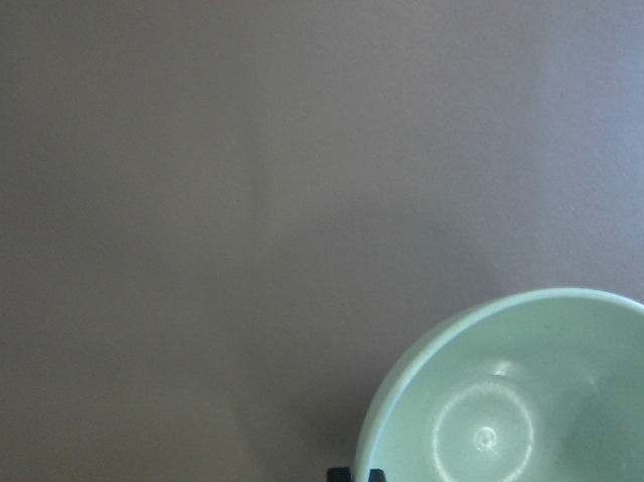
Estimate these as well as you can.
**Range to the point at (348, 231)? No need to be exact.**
It's about 8 in away.

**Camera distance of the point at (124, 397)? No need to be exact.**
The point at (124, 397) sits about 7 in away.

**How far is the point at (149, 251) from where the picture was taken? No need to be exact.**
The depth is 8 in.

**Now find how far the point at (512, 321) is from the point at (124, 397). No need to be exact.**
My estimate is 6 in.

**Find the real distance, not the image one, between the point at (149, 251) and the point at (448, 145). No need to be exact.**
roughly 6 in

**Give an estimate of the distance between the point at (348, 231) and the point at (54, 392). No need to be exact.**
The distance is about 5 in.

